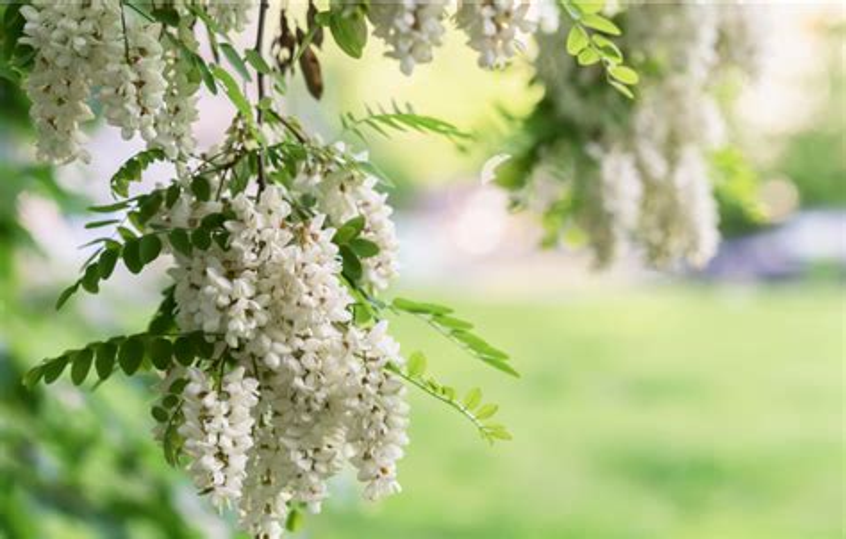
The estimated depth of the hanging flower cluster near 288,348 from the camera is 5.7 feet.
As the crow flies, the hanging flower cluster near 288,348 to the green leaf near 420,307 is 0.8 feet.
The segment joining the dense white blossom bunch near 357,204 and the white flower cluster near 218,431 has a length of 0.9 feet.
Measured point to point, the spot at pixel 297,350 and the spot at pixel 323,375 are 0.1 feet apart.
The white flower cluster near 218,431 sits 5.7 feet from the camera.
The camera's distance to the green leaf near 420,307 comes out to 6.5 feet.
